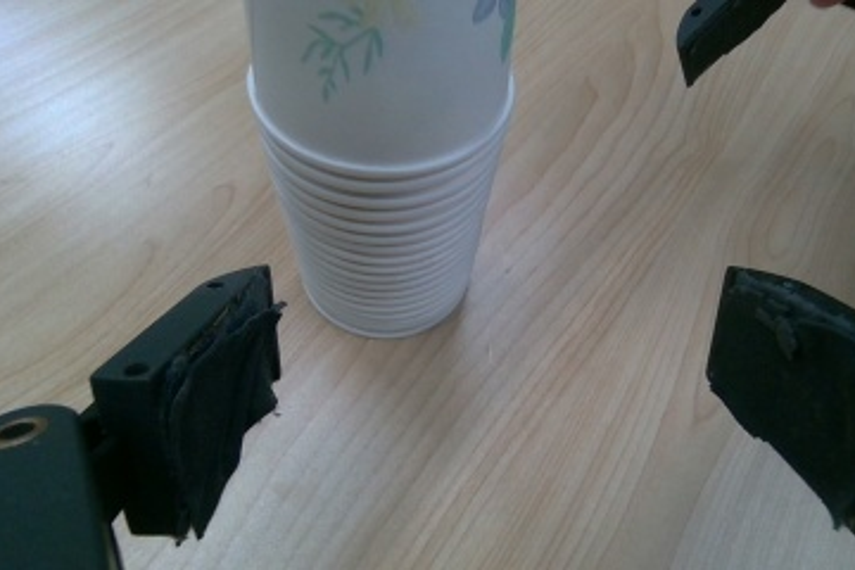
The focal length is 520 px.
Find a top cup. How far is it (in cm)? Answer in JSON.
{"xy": [381, 72], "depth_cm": 10.5}
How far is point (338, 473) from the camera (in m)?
0.177
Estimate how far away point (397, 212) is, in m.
0.139
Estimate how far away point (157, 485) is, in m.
0.067
